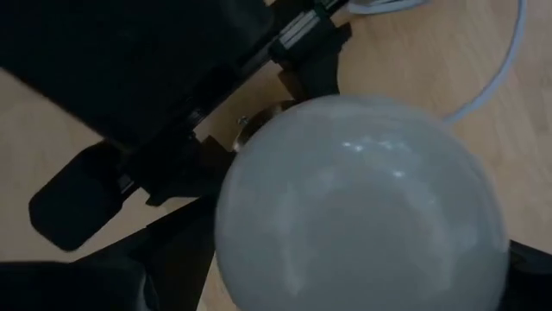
[request] Need the closer of the surface at [9, 218] and the surface at [305, 19] to the camera.
[reply] The surface at [305, 19].
[request] Depth of the surface at [304, 173] from the viewer (centimeters)?
[reply] 6.0cm.
[request] How far is the surface at [305, 19] from the surface at [420, 37] (centimeters)?
[reply] 11.8cm.
[request] Give me the range from the camera to the surface at [19, 98]. I need it in centimeters.
[reply] 19.2cm.
[request] How far does the surface at [420, 37] lie from the point of view of this shot (centimeters)?
[reply] 19.7cm.
[request] Tell me the distance between the surface at [449, 148] and the surface at [19, 98]. I need it in centimeters.
[reply] 25.6cm.
[request] So how far away from us is the surface at [517, 100] in this picture (centimeters)?
[reply] 19.7cm.
[request] how far away is the surface at [449, 148] from the camera in this shot
I need it in centimeters.
[reply] 6.2cm.
